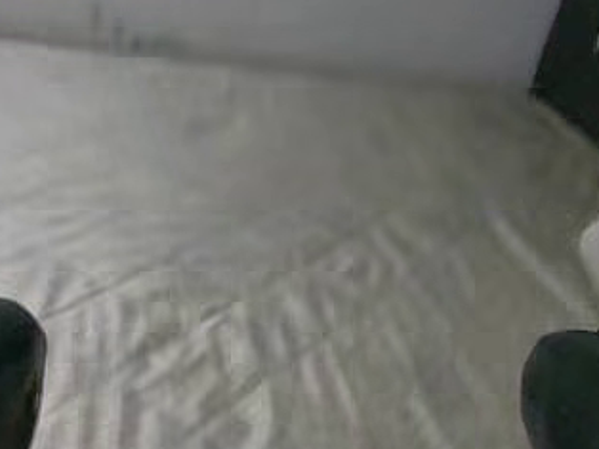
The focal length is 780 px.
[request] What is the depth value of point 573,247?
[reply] The camera is 105.3 cm from point 573,247.
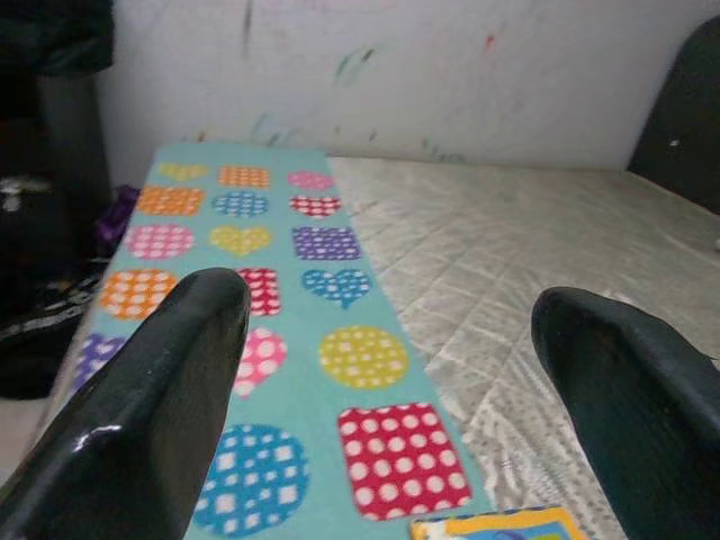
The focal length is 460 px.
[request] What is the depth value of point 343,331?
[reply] The camera is 71.5 cm from point 343,331.
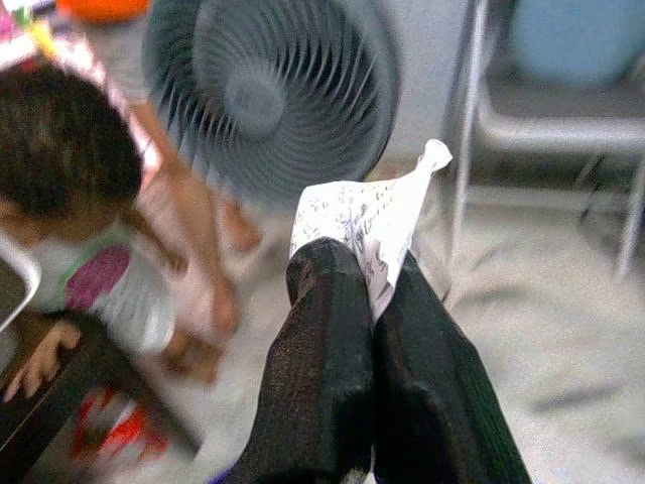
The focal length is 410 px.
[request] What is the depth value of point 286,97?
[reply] The camera is 38.4 cm from point 286,97.
